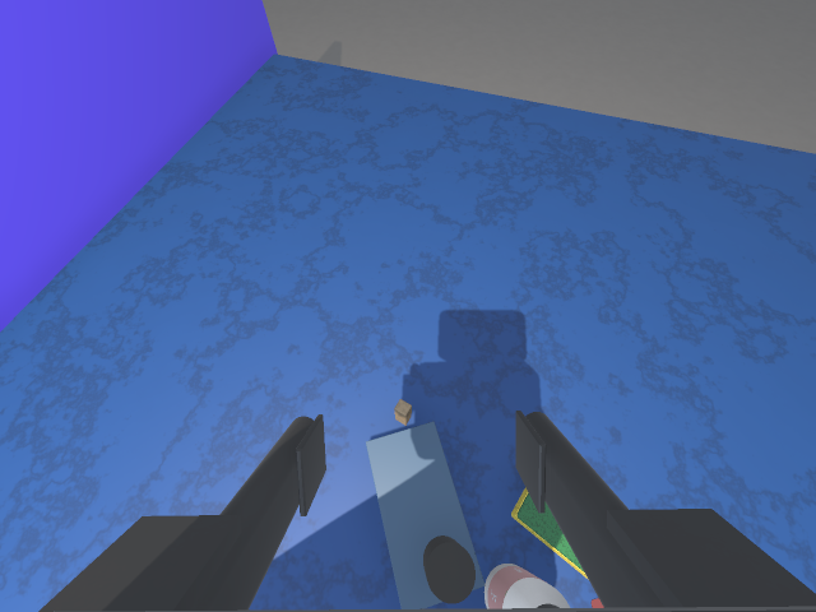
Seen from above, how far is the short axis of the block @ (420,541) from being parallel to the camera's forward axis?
approximately 74°

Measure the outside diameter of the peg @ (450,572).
approximately 3.5 cm

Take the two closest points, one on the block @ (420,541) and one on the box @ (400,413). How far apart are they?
approximately 0.7 cm

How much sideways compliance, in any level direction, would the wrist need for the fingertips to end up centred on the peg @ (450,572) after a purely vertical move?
approximately 6.8 cm

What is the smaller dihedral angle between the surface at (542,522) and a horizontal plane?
approximately 0°

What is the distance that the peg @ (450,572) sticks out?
approximately 5.3 cm

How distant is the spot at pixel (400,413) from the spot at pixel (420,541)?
approximately 10.7 cm

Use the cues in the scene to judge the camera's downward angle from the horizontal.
approximately 61°

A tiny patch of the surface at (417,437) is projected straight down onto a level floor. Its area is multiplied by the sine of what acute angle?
approximately 90°

